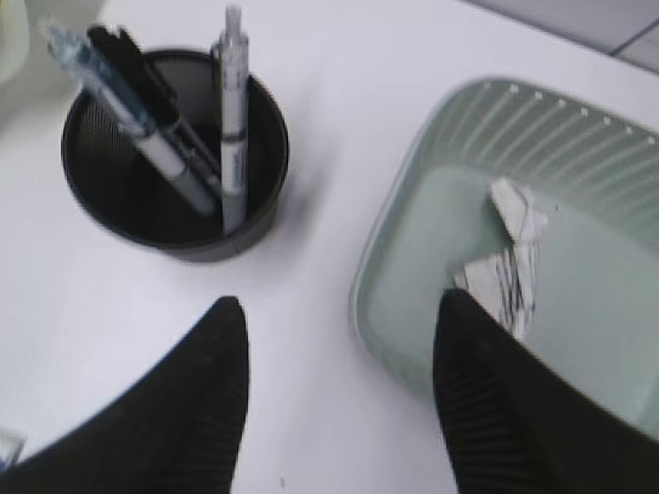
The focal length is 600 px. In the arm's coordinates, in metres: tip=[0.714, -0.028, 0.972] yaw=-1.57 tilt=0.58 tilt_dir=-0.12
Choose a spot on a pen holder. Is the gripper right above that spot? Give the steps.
Pen holder: pixel (124, 195)
Where the gripper would land: (309, 319)
Gap right in the picture ≈ -0.087 m
Gap up in the picture ≈ 0.058 m
Picture right, in the arm's axes = (cos(yaw), sin(yaw)) = (cos(-1.57), sin(-1.57)) = (0.001, -1.000)
Picture up, in the arm's axes = (-sin(yaw), cos(yaw)) = (1.000, 0.001)
Move = gap right · picture right + gap up · picture up = -0.087 · (0.001, -1.000) + 0.058 · (1.000, 0.001) = (0.058, 0.087) m
Goal = tip + move = (0.714, -0.028) + (0.058, 0.087) = (0.772, 0.059) m
Distance to move = √(0.058² + 0.087²) = 0.105 m
Lined up (within 0.02 m)? 0.105 ≥ 0.02, so no
